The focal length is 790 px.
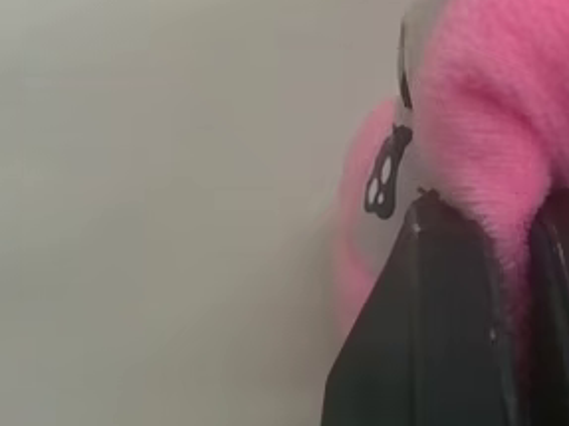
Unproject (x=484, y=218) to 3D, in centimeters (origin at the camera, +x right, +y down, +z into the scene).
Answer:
(1.9, 0.1, 7.4)

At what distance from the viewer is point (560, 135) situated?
3.02 inches

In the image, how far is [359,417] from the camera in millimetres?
62

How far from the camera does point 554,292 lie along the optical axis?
66 mm

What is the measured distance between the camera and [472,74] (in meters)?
0.077

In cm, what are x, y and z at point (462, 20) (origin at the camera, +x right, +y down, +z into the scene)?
(1.8, -2.0, 7.9)

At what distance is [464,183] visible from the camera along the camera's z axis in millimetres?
76

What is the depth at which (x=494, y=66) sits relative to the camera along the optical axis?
76 mm

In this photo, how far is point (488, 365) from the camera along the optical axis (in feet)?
0.202

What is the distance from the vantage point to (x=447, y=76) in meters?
0.079

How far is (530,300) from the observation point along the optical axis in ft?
0.237

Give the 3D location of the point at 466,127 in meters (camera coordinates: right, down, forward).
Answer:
(0.018, -0.009, 0.077)
